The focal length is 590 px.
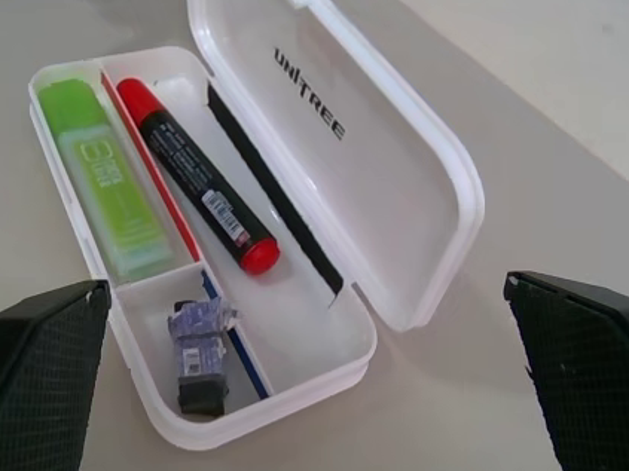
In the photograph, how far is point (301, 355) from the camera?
0.729ft

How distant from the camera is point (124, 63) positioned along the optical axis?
0.966ft

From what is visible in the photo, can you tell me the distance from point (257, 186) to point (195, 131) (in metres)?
0.05

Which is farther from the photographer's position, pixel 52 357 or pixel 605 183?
pixel 605 183

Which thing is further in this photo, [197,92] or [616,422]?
[197,92]

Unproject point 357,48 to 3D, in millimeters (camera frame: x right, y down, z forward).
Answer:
(13, -60, 188)

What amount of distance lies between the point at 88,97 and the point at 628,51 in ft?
1.31

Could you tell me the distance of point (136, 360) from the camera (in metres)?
0.19

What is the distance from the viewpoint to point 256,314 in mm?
232

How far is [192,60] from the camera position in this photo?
12.21 inches

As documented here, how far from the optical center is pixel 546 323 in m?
0.09

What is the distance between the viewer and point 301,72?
0.767ft

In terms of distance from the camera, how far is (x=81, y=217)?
23.4 cm

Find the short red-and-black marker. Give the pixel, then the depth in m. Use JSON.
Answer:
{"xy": [197, 174], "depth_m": 0.247}

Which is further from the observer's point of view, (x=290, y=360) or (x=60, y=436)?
(x=290, y=360)

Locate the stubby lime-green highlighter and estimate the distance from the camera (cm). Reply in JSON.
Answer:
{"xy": [106, 174], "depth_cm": 24.1}

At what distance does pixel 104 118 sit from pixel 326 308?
135 mm

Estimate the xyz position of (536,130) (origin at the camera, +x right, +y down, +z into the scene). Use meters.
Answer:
(0.135, -0.065, 0.370)

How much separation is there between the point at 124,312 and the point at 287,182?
0.312ft
